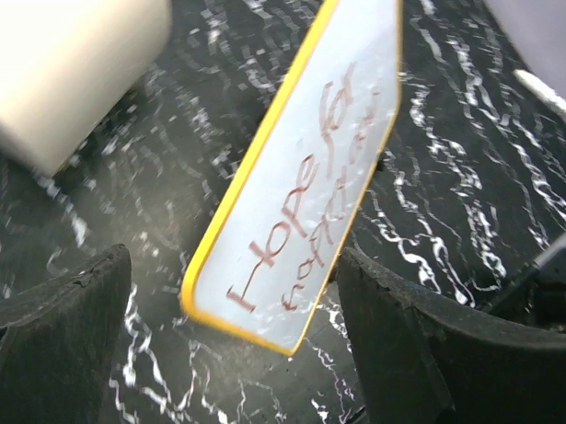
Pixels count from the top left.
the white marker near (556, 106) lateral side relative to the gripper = right
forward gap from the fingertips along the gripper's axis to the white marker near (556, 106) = 7.7 inches
